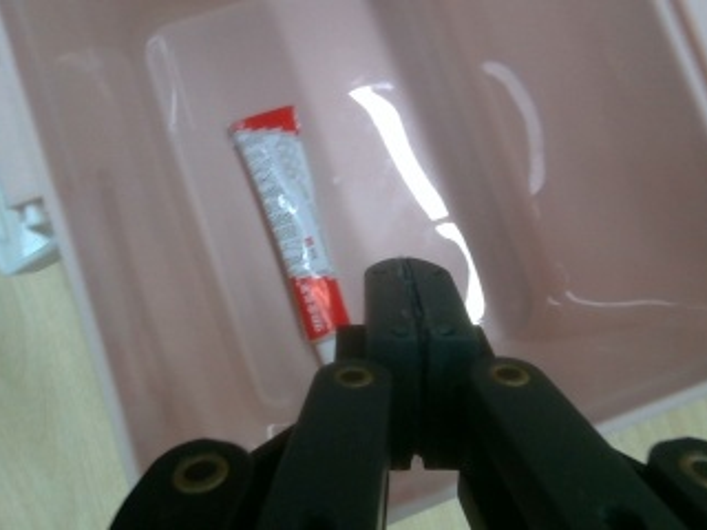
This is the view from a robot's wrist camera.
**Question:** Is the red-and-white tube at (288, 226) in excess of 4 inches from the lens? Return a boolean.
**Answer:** True

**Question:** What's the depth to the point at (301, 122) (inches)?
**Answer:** 9.3 inches.

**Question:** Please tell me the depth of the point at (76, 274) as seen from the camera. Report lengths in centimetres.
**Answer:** 10.6 centimetres.

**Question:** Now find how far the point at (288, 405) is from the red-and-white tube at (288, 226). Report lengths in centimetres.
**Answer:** 8.4 centimetres.

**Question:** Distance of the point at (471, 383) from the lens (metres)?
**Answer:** 0.068 metres.

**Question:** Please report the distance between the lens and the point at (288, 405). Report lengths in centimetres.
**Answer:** 22.6 centimetres.

